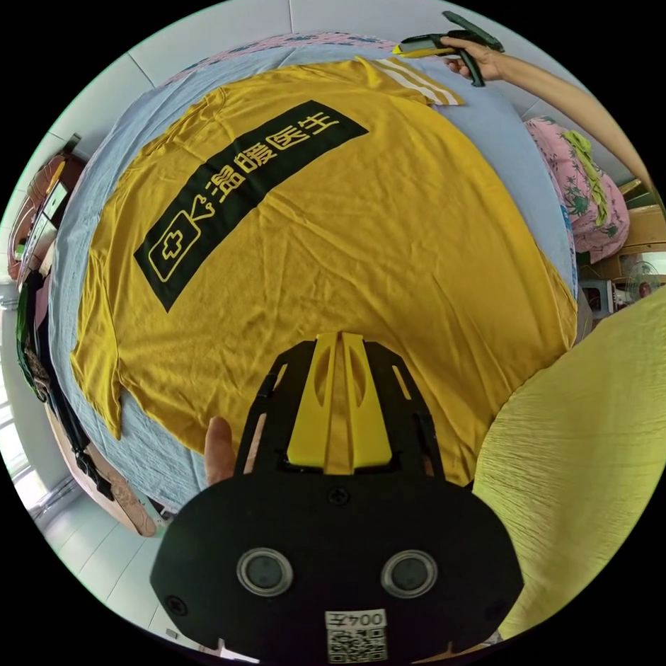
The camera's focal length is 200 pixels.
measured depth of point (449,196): 7.8 inches.
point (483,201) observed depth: 7.8 inches.
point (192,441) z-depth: 7.5 inches.
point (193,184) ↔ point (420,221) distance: 12.0 inches.
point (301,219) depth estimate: 7.9 inches.
